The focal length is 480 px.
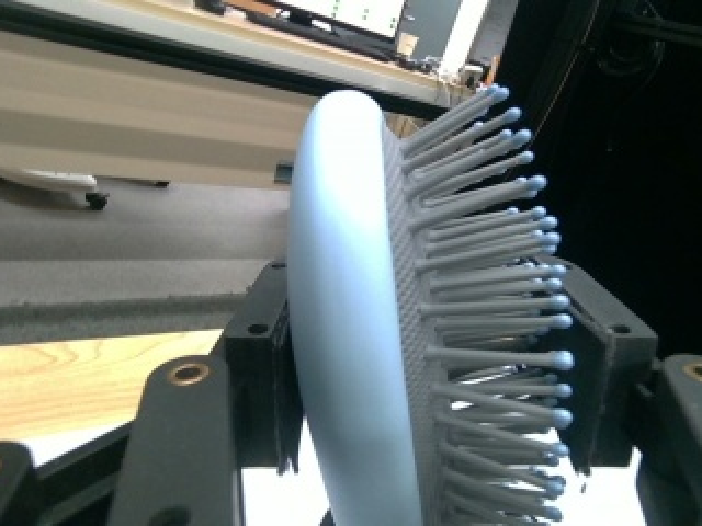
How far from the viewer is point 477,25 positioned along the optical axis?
497.5 cm

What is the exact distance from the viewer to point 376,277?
0.07m

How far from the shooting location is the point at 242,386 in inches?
3.06

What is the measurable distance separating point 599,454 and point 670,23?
4.491ft

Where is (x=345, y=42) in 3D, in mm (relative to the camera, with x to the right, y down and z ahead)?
(-15, -668, 1440)

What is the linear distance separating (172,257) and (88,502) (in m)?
1.57

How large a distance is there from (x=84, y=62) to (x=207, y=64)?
381 millimetres

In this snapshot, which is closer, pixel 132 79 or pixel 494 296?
pixel 494 296

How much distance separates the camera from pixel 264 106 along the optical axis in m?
1.26

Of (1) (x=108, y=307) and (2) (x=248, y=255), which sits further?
(2) (x=248, y=255)

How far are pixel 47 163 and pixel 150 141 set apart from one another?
0.23 metres

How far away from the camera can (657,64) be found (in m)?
1.17

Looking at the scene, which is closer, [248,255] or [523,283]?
[523,283]

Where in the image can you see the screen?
[347, 14]

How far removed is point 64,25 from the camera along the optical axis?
2.422 ft

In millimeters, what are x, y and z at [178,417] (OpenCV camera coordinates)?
(-22, 20, 62)

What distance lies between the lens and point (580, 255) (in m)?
1.38

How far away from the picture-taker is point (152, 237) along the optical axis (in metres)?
1.61
